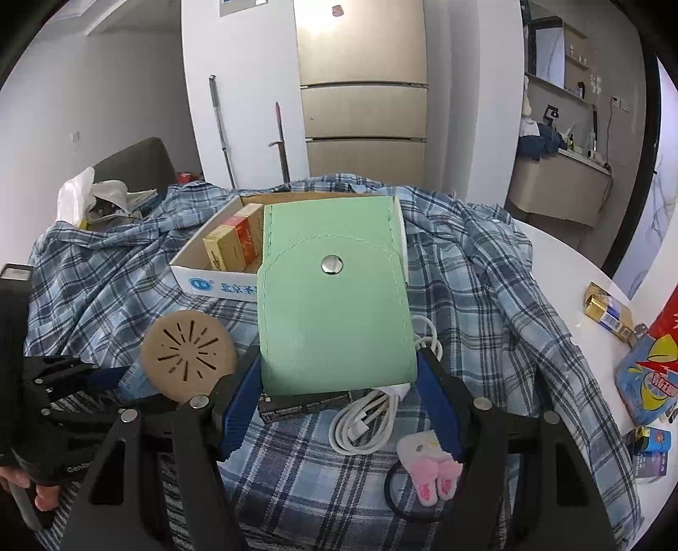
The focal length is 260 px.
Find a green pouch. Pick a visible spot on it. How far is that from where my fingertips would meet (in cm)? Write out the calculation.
Where the fingertips would meet: pixel (340, 355), depth ≈ 12.9 cm
Green pouch: pixel (330, 332), depth ≈ 11.2 cm
Forward = object depth − fingertip depth = 11.2 − 12.9 = -1.7 cm
Right of the fingertips ≈ -0.4 cm
Down from the fingertips ≈ -1.5 cm
Total distance = √(forward² + right² + down²) = √((-1.7)² + (-0.4)² + (-1.5)²) = 2.3 cm
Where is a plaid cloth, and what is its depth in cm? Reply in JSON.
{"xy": [323, 505], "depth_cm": 11.6}
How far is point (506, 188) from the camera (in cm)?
107.8
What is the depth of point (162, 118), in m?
2.07
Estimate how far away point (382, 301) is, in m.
0.12
